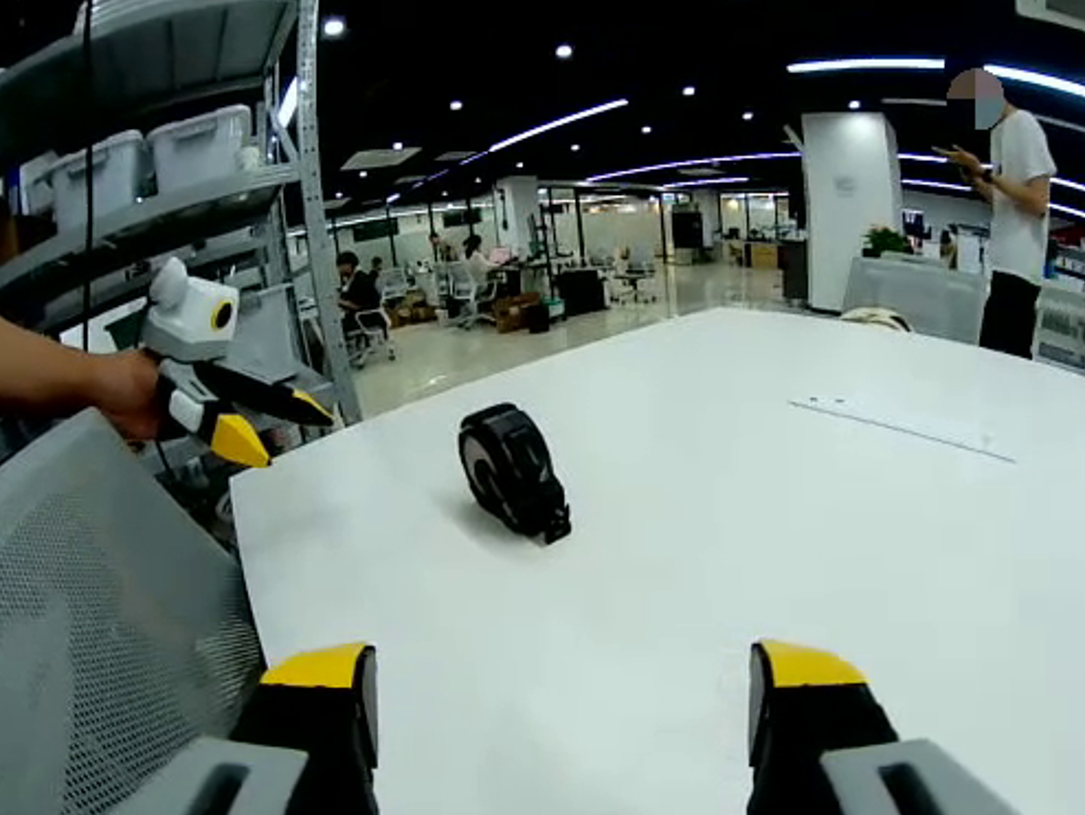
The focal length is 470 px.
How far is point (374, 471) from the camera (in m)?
0.475
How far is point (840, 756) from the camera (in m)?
0.073
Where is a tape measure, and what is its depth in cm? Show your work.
Position in the image: (506, 460)
Edges: (486, 410), (534, 535)
Apparent span = sqrt((534 - 486)**2 + (535 - 410)**2) = 134 px
Real span ~ 9.9 cm
Depth = focal length * real span / apparent span = 470 * 9.9 / 134 = 34.7 cm
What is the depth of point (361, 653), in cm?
13.1
